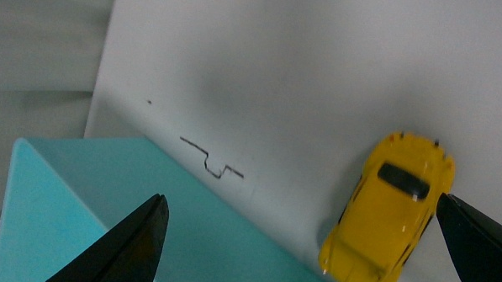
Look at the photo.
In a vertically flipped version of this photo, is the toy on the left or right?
Right.

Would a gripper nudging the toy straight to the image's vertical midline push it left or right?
Left.

